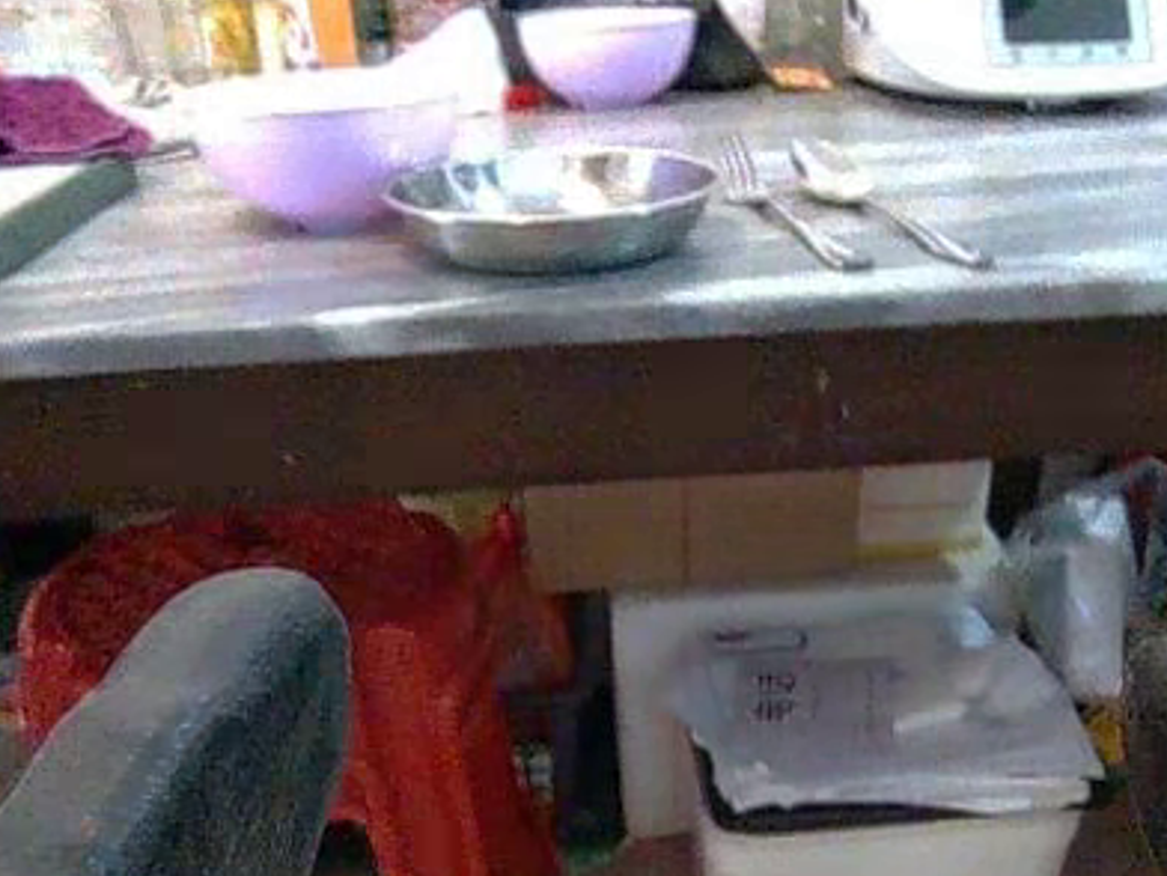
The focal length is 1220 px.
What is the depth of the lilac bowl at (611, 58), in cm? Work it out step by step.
Real size ≈ 12.4 cm
Edges: (528, 58), (689, 58)
Apparent size = 689 − 528 = 161 px
Depth = focal length × real size ÷ apparent size = 1220 × 12.4 ÷ 161 = 94.0 cm
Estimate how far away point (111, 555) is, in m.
0.847
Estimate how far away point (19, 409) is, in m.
0.512
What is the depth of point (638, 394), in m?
0.543
